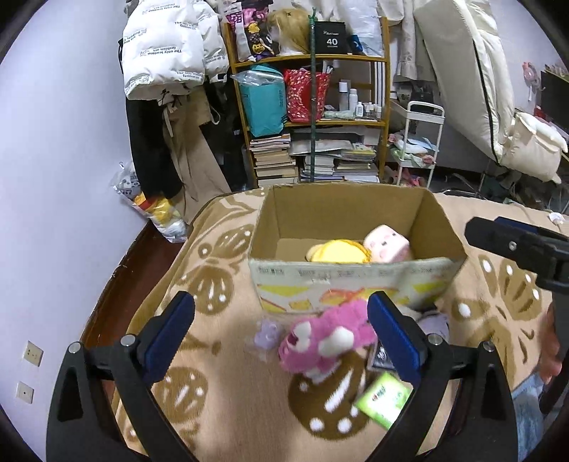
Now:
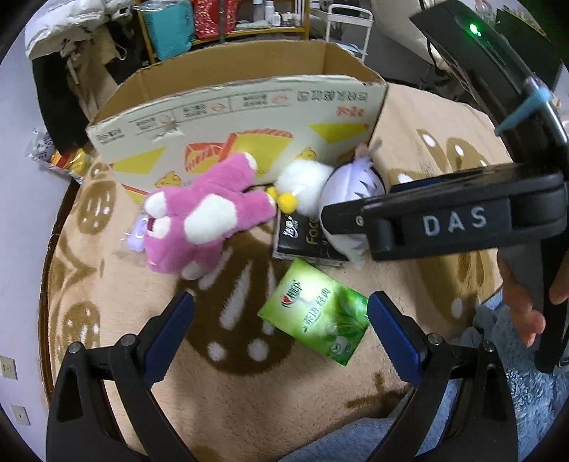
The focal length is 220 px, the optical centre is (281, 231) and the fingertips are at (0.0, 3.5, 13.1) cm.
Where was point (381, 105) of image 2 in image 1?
[459, 270]
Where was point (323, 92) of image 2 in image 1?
[427, 268]
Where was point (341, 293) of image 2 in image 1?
[408, 394]
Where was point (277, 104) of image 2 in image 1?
[398, 275]
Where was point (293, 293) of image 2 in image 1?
[380, 393]
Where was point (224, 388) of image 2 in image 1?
[314, 447]
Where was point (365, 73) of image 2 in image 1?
[453, 246]
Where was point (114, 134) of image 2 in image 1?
[275, 271]
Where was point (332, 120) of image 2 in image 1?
[426, 281]
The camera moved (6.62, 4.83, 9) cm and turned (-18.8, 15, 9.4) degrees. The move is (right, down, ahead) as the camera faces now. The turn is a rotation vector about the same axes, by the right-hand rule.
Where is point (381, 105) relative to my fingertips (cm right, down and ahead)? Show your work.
Same point in image 1: (459, 270)
Lens distortion: too large to triangulate
Depth by eye ≈ 14.7 cm
Right of the camera ≈ 8.3 cm
Down from the camera ≈ -10.5 cm
From the fingertips = (right, down, depth) - fingertips = (8.3, -10.5, 14.7) - (0.0, 3.5, 13.1) = (8.3, -14.0, 1.6) cm
Between the fingers? no
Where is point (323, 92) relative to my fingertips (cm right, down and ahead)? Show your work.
Same point in image 1: (427, 268)
Lens distortion: too large to triangulate
Depth by eye ≈ 13.1 cm
Right of the camera ≈ 3.0 cm
Down from the camera ≈ -9.9 cm
From the fingertips = (right, down, depth) - fingertips = (3.0, -9.9, 13.1) - (0.0, 3.5, 13.1) = (3.0, -13.4, 0.0) cm
Between the fingers? no
